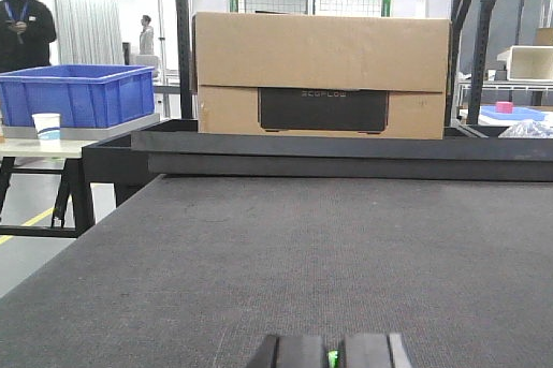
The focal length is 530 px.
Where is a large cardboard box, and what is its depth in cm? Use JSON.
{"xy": [320, 71], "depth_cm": 92.1}
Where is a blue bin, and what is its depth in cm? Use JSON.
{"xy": [72, 92], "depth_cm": 139.5}
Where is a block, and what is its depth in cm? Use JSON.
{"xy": [331, 361], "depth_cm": 10.0}
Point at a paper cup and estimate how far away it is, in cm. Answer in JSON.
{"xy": [46, 126], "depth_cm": 134.7}
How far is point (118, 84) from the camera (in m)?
1.481
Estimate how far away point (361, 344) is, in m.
0.101
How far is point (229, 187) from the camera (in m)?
0.905
